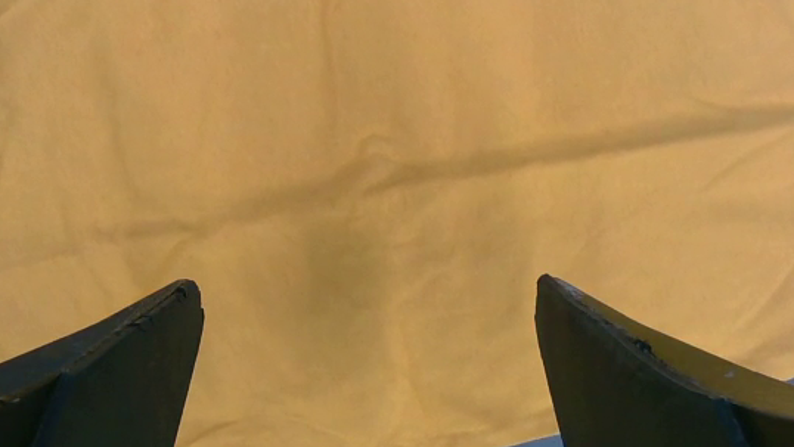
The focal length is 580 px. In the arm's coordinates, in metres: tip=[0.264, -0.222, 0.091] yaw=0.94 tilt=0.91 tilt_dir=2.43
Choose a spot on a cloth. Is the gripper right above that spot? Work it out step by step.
Cloth: at (359, 99)
Spot straight below the gripper: (348, 276)
Gap right in the image: about 0.005 m
Gap up in the image: about 0.068 m
Image right, in the arm's axes = (cos(yaw), sin(yaw)) = (cos(0.94), sin(0.94)) = (0.590, 0.808)
Image up, in the arm's axes = (-sin(yaw), cos(yaw)) = (-0.808, 0.590)
Move = gap right * image right + gap up * image up = 0.005 * (0.590, 0.808) + 0.068 * (-0.808, 0.590) = (-0.052, 0.044) m
Goal = tip + move = (0.264, -0.222) + (-0.052, 0.044) = (0.212, -0.178) m
Length of the move = sqrt((-0.052)^2 + 0.044^2) = 0.068 m
Lined up (within 0.02 m)? 0.068 >= 0.02, so no
